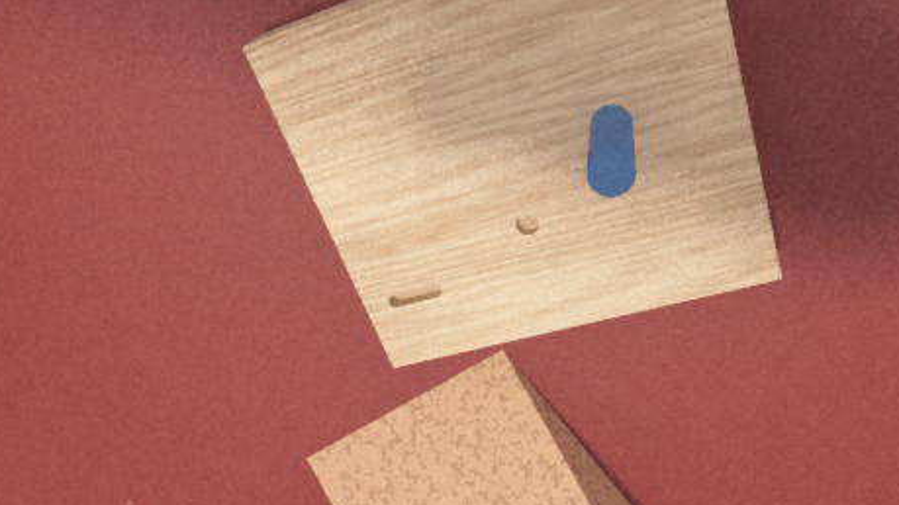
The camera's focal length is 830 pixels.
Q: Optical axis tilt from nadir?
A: 28°.
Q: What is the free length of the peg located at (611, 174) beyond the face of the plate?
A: 3 cm.
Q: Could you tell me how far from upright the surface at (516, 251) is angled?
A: 90°.
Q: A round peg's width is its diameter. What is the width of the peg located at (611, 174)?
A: 1 cm.
